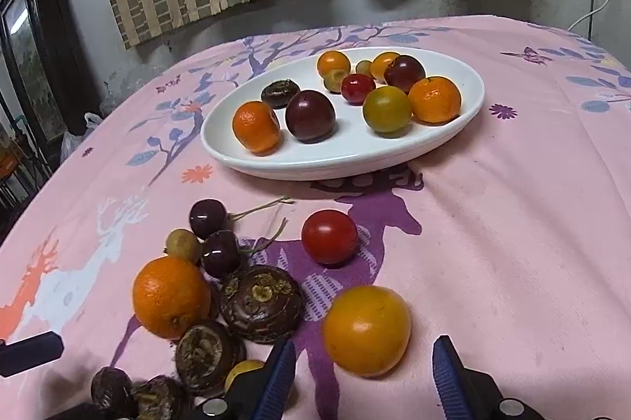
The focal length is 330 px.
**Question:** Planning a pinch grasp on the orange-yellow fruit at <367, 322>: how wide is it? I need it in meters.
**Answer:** 0.035 m

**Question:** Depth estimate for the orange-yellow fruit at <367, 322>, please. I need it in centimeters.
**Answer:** 12.6 cm

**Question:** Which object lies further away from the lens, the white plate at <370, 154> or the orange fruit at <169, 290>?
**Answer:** the white plate

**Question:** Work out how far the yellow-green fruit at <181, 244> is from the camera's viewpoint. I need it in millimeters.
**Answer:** 186 mm

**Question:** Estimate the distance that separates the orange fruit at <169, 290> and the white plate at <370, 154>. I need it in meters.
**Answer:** 0.134 m

